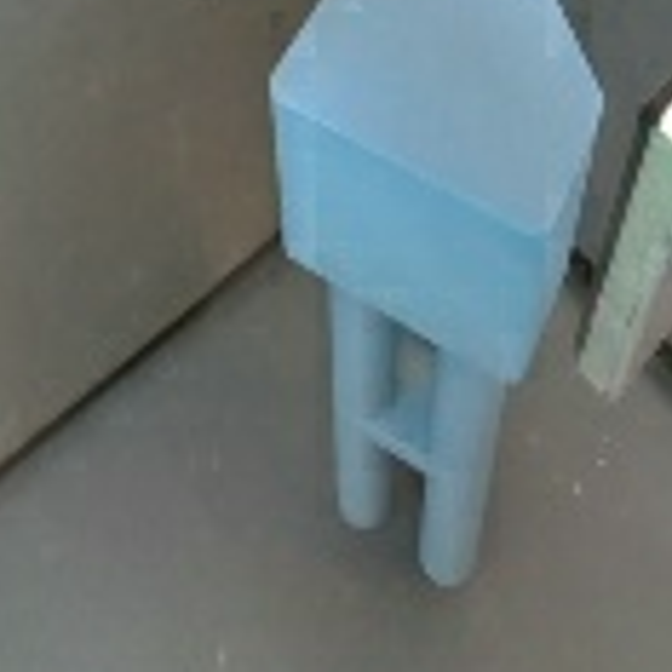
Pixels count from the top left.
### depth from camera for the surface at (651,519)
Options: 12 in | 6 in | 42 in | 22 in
12 in

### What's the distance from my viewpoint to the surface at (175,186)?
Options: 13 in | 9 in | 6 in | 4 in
13 in

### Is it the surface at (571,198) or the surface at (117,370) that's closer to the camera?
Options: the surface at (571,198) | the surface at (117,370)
the surface at (571,198)

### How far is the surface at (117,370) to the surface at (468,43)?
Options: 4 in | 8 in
8 in

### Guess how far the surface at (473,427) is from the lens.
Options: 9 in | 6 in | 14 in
9 in

